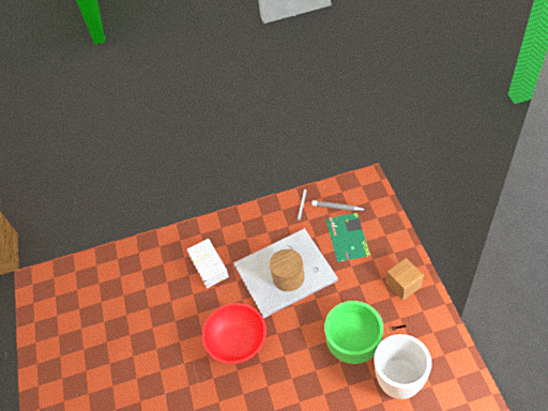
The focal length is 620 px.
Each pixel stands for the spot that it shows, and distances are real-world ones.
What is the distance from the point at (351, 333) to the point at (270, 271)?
roughly 0.162m

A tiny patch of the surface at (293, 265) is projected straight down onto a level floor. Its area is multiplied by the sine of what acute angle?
roughly 89°

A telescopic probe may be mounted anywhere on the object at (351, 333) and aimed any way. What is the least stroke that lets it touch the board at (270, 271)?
roughly 0.052m

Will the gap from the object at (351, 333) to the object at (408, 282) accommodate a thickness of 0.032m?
yes

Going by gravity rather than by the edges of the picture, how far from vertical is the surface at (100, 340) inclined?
roughly 90°

